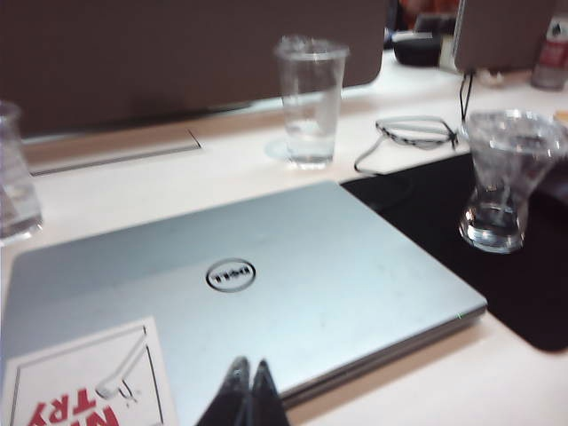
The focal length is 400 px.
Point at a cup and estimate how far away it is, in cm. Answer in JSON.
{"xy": [311, 62], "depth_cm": 46.7}
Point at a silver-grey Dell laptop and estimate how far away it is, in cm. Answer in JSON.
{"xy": [296, 279], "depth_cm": 32.2}
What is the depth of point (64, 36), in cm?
58.1
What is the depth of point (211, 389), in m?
0.240
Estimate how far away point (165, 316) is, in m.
0.289
